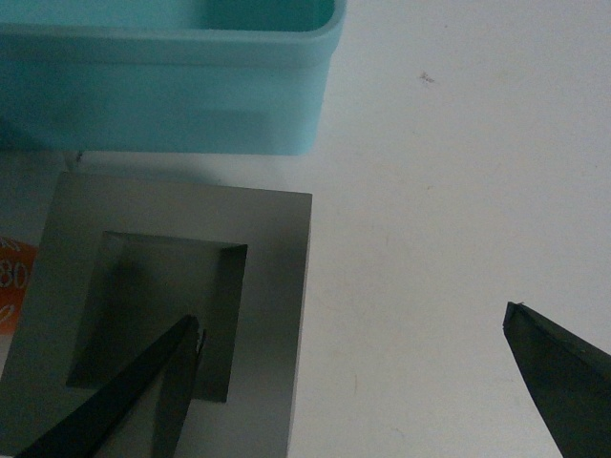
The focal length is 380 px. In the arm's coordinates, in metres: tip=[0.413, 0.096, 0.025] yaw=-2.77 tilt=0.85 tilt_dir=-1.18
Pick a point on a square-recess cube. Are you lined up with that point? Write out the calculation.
Square-recess cube: at (272, 286)
Going straight down, the gripper lands at: (320, 341)
Offset right in the image ≈ -0.020 m
Offset up in the image ≈ 0.013 m
Image right, in the arm's axes = (cos(yaw), sin(yaw)) = (cos(-2.77), sin(-2.77)) = (-0.932, -0.363)
Image up, in the arm's axes = (-sin(yaw), cos(yaw)) = (0.363, -0.932)
Move = offset right · image right + offset up · image up = -0.020 · (-0.932, -0.363) + 0.013 · (0.363, -0.932) = (0.023, -0.005) m
Target = tip + move = (0.413, 0.096) + (0.023, -0.005) = (0.436, 0.091) m
Length of the move = √(0.023² + (-0.005)²) = 0.024 m
Lined up (within 0.02 m)? 0.024 ≥ 0.02, so no
